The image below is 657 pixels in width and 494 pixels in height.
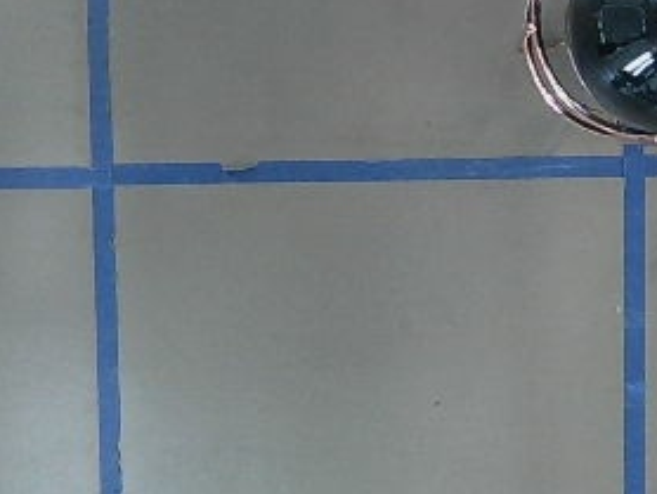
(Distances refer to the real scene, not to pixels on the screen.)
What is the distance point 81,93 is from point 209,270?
0.099 meters

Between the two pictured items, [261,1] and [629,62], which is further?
[261,1]

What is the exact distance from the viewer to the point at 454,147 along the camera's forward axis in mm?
497

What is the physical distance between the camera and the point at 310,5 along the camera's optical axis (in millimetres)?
500

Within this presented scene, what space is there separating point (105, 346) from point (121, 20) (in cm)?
15.0

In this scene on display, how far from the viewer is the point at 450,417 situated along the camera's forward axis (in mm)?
510

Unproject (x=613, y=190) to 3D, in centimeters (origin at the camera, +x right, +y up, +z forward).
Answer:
(13.0, 2.6, 48.9)

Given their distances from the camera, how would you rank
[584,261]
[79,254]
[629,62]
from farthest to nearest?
[79,254] → [584,261] → [629,62]

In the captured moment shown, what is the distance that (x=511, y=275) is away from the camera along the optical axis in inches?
19.67

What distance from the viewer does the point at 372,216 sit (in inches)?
19.91

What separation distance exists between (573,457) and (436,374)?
0.075 meters

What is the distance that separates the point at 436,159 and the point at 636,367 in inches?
5.29

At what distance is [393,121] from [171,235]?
115 mm

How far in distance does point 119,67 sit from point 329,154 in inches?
4.06

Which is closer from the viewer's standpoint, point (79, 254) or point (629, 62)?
point (629, 62)

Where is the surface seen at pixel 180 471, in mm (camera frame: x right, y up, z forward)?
(-67, -104, 530)

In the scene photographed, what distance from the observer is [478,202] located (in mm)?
498

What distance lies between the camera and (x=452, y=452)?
51.1 cm

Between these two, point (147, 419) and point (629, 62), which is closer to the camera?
point (629, 62)

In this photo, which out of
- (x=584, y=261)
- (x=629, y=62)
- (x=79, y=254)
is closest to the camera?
(x=629, y=62)

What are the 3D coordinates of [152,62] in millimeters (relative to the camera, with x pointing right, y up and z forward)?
(-79, 84, 513)

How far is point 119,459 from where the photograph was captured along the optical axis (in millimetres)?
533

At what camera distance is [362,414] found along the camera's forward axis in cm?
51.5
